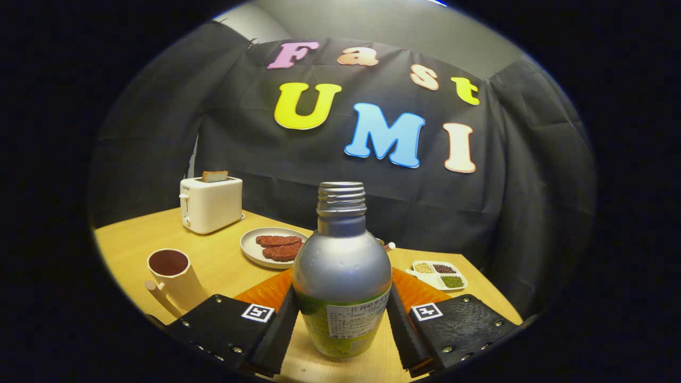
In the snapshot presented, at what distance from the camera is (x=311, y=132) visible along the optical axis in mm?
687

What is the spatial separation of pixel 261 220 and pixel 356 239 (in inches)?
24.01

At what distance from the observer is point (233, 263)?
0.308 metres

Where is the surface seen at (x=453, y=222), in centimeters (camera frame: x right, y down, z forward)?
(46.7, 11.8, 64.8)

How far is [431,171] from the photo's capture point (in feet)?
2.185

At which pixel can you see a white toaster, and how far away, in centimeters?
(210, 204), 38.3 centimeters

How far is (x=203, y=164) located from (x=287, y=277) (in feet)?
3.353

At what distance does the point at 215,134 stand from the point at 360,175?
848 millimetres

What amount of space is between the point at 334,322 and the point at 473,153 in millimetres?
901

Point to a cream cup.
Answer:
(173, 276)

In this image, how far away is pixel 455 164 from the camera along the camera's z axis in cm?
65.5

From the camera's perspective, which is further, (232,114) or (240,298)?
(232,114)

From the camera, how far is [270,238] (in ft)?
1.465

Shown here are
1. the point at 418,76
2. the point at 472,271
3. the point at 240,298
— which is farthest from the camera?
the point at 418,76

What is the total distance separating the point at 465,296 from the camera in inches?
2.66

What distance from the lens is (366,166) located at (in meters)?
0.685

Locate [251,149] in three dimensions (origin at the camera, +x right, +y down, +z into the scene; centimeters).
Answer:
(-43.9, -26.5, 70.7)

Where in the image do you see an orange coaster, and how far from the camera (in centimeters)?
(264, 292), 9.0 centimeters

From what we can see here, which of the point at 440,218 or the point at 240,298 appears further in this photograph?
the point at 440,218

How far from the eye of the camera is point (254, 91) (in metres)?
0.682

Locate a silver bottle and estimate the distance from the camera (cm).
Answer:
[341, 271], 8.1 cm
